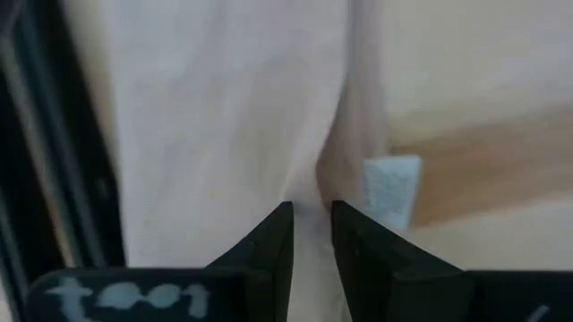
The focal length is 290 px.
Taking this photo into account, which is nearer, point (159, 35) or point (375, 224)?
point (375, 224)

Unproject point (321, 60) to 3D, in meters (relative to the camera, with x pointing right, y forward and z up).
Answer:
(0.013, 0.114, 0.041)

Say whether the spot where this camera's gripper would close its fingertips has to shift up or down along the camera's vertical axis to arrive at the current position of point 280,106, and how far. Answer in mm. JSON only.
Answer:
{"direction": "up", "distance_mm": 43}

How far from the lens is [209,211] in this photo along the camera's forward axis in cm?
13.5

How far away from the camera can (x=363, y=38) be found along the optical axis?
109mm

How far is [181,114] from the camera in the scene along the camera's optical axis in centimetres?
13.4

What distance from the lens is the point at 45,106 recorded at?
14.0cm

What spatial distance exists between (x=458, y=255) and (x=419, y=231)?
1.6cm

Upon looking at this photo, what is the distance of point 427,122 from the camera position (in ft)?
0.344

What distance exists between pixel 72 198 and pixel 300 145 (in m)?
0.114

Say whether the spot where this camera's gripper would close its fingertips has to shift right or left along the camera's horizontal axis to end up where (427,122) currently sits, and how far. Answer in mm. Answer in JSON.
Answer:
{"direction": "right", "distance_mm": 40}

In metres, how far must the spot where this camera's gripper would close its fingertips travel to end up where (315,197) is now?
0.010

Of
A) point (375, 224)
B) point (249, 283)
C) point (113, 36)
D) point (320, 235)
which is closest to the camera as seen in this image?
point (249, 283)

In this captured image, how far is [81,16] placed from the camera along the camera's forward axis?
0.480ft

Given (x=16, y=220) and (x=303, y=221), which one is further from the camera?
(x=16, y=220)

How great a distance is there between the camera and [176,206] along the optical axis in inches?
5.49

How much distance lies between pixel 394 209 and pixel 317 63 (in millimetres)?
64

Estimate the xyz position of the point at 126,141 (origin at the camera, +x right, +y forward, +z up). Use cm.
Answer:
(-8.1, 14.4, 1.1)

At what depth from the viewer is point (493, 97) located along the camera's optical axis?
0.098 metres

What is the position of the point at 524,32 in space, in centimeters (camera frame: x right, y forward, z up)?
(7.8, 9.4, 4.3)

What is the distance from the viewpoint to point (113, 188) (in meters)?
0.146

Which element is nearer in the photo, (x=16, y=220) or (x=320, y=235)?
(x=320, y=235)

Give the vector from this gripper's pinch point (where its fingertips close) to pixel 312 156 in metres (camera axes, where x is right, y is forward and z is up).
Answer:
(-0.001, 0.008, 0.022)

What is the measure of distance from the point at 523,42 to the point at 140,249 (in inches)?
7.12

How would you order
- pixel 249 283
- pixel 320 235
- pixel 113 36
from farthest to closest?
1. pixel 113 36
2. pixel 320 235
3. pixel 249 283

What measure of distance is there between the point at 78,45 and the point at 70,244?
0.334 ft

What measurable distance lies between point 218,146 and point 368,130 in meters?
0.065
